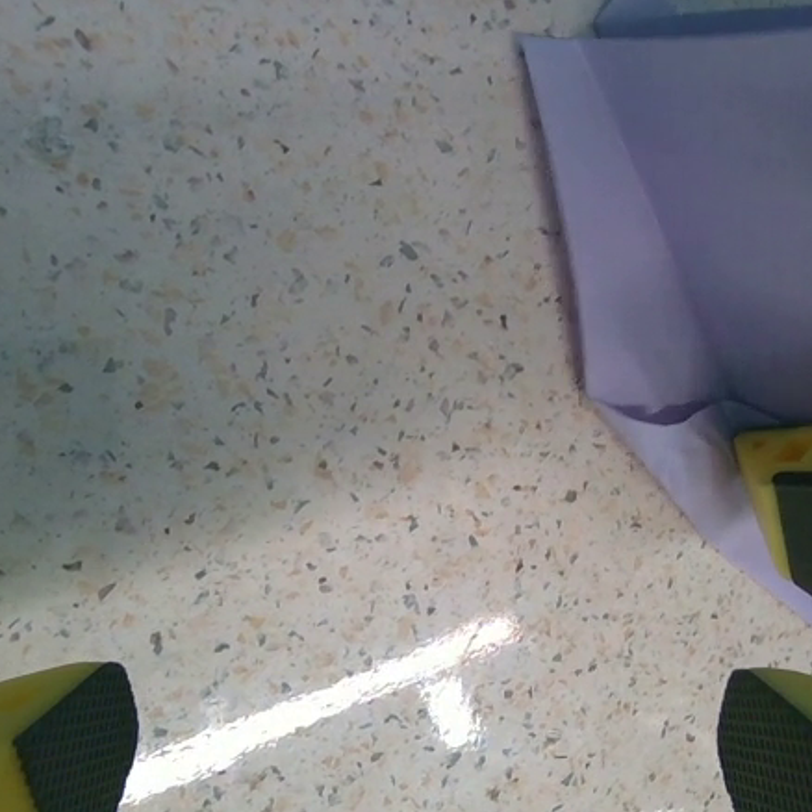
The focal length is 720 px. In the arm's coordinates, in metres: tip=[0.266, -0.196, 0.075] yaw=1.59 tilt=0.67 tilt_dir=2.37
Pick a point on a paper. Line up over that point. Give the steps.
Paper: pixel (731, 149)
Going straight down, the gripper lands at: (271, 595)
Gap right in the picture ≈ 0.106 m
Gap up in the picture ≈ 0.103 m
Picture right, in the arm's axes = (cos(yaw), sin(yaw)) = (cos(1.59), sin(1.59)) = (-0.019, 1.000)
Picture up, in the arm's axes = (-sin(yaw), cos(yaw)) = (-1.000, -0.019)
Move = gap right × picture right + gap up × picture up = 0.106 × (-0.019, 1.000) + 0.103 × (-1.000, -0.019) = (-0.105, 0.104) m
New position = tip + move = (0.266, -0.196) + (-0.105, 0.104) = (0.161, -0.092) m
Length of the move = √((-0.105)² + 0.104²) = 0.148 m
Already lined up (within 0.02 m)? 0.148 ≥ 0.02, so no
